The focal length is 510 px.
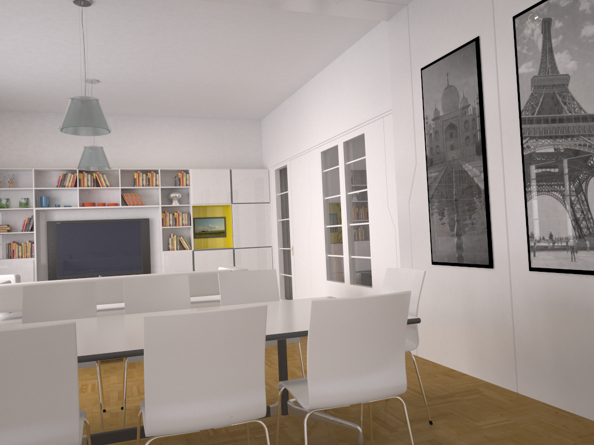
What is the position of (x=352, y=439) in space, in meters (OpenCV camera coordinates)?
(0.32, 1.32, 2.97)

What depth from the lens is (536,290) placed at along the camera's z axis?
348 centimetres

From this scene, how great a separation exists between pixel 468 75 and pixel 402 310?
2.50m

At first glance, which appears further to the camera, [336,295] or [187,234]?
[187,234]

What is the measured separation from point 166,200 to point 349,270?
425 centimetres

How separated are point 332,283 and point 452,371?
2950mm

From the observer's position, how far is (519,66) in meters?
3.55

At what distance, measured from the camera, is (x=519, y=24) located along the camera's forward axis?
353 cm

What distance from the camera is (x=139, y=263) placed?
29.9 ft

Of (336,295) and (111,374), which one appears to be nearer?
(111,374)

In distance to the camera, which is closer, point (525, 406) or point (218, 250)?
point (525, 406)

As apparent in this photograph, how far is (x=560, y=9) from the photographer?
3.21 metres

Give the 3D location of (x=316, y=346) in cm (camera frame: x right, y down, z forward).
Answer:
(8, 57, 216)

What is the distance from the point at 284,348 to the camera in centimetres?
309

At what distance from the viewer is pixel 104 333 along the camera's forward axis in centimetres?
271

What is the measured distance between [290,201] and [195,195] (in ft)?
6.10

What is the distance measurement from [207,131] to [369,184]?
4.75m

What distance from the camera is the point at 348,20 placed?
220 inches

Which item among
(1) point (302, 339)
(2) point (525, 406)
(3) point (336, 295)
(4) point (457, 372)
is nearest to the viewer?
(2) point (525, 406)

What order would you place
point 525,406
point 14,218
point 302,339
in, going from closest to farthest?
1. point 525,406
2. point 302,339
3. point 14,218

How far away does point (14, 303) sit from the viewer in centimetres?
485

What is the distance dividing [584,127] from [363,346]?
199cm

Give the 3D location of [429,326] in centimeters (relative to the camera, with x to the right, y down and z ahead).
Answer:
(120, 104, 467)
